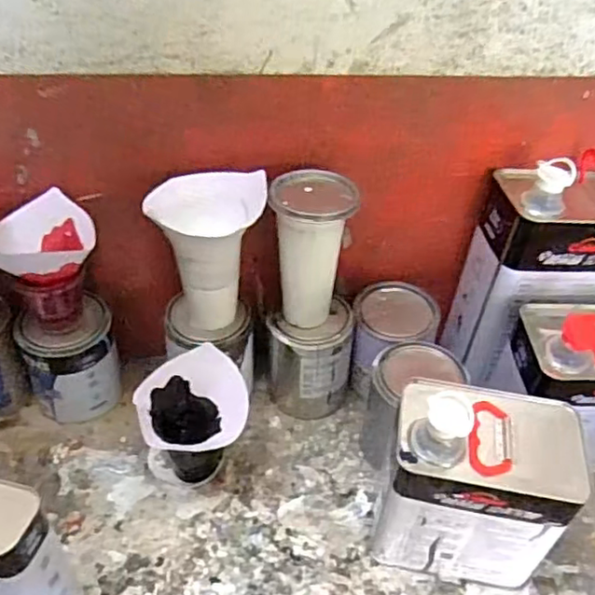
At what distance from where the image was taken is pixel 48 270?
632 millimetres

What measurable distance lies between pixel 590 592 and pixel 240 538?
0.369m

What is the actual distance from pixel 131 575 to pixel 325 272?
37.2cm

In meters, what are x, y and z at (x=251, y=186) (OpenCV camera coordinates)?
(-0.048, -0.117, 0.652)

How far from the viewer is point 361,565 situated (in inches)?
25.49

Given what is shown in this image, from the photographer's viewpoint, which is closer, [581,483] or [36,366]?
[581,483]

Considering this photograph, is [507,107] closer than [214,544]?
No

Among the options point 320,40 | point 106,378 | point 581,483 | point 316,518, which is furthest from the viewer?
point 106,378

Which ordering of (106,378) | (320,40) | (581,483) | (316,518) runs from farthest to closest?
(106,378)
(316,518)
(320,40)
(581,483)

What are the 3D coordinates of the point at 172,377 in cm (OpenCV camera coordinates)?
(-13.8, 8.8, 68.4)

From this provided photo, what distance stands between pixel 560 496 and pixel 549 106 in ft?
1.431

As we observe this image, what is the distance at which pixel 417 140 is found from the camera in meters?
0.749

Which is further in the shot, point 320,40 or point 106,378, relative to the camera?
point 106,378

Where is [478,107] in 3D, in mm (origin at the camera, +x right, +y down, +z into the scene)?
(213, -222, 728)

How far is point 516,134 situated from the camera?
0.735 m

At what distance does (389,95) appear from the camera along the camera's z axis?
2.364 ft

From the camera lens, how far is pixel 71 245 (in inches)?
26.87

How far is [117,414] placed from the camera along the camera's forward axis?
0.772m

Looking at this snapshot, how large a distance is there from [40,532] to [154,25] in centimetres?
45.5

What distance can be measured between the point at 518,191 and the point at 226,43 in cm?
34.6

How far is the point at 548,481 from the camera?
53.1 centimetres

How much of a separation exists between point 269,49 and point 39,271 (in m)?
0.318

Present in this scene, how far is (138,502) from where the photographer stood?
0.690 metres
